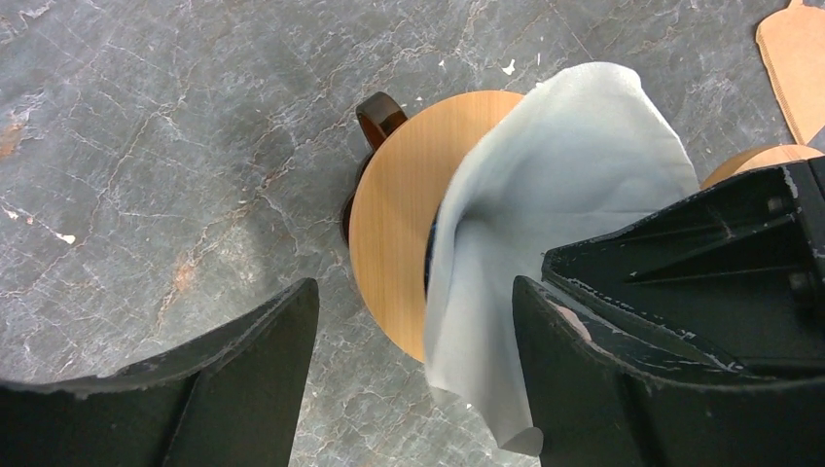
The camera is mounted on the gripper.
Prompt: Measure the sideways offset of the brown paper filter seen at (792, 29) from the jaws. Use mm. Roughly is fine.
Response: right: 304 mm

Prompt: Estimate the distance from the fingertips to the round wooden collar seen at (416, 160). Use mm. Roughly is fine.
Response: 51 mm

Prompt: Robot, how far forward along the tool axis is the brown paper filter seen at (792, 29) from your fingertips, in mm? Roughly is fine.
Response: 259 mm

